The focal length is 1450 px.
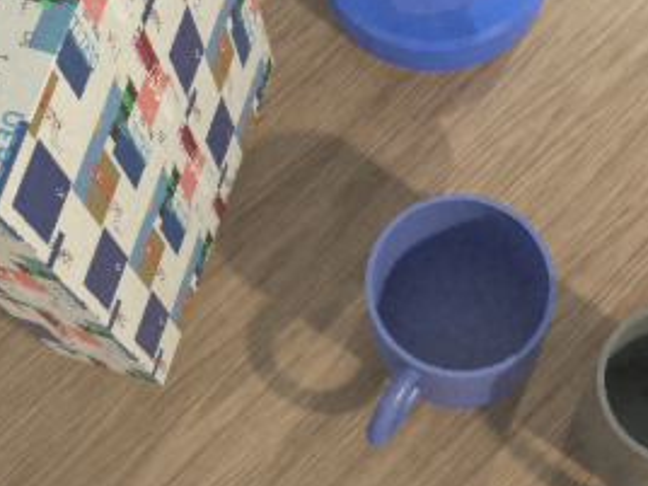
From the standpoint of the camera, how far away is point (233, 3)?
676 mm

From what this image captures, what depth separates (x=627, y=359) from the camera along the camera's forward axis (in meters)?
0.721

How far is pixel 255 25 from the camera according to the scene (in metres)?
0.728

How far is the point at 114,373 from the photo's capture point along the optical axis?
29.74 inches
